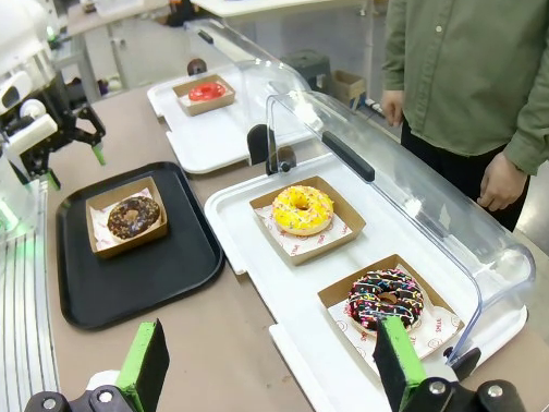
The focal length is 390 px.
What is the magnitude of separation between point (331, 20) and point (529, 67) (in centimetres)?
228.4

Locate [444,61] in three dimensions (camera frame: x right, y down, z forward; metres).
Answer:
(0.291, -0.249, 0.603)

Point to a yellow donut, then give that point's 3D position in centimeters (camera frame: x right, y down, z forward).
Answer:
(303, 209), at (4.5, 0.6, 61.0)

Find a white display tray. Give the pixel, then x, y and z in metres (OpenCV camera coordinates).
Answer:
(306,371), at (0.035, 0.188, 0.422)

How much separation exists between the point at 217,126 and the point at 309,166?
27.6cm

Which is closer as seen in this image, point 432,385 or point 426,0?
point 432,385

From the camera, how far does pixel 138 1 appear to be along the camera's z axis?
6.701 ft

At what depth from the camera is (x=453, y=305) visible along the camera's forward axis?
474 mm

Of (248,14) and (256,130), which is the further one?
(248,14)

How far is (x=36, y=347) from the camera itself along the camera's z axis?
615mm

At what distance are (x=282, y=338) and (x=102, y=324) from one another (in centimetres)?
25.4

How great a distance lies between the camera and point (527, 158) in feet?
1.719

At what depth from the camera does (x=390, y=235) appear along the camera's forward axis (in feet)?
1.913

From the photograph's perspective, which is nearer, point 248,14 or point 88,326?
point 88,326

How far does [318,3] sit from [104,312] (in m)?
1.631

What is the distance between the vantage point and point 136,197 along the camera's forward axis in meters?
0.670

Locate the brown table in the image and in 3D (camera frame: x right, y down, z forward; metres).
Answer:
(231, 371), at (-0.054, 0.201, 0.451)

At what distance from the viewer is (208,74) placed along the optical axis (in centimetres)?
105.8

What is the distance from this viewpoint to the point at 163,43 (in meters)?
2.974

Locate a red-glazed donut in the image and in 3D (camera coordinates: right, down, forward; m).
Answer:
[205,92], at (-0.175, -0.283, 0.949)

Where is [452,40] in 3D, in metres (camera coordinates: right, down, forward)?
(0.293, -0.275, 0.569)
